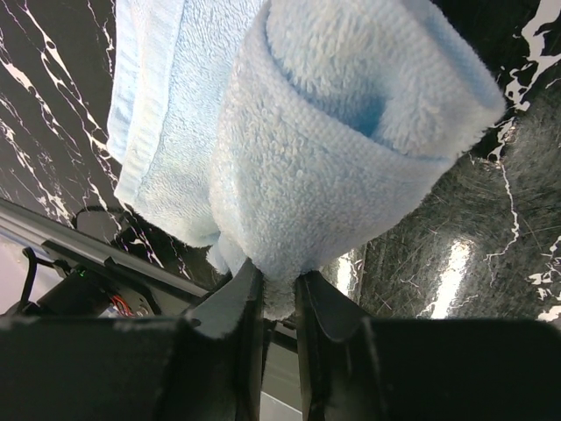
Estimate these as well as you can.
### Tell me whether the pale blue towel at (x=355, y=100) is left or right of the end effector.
right

